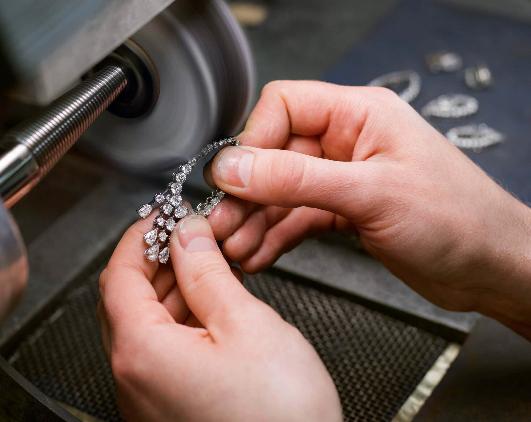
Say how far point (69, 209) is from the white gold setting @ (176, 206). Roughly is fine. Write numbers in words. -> fifteen centimetres
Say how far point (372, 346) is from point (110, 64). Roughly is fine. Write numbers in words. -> nineteen centimetres
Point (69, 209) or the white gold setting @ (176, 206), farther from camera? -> point (69, 209)
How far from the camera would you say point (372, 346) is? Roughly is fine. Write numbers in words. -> thirty-nine centimetres
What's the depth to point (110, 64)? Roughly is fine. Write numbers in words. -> thirty-four centimetres
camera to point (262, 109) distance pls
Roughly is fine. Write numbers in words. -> thirty-eight centimetres
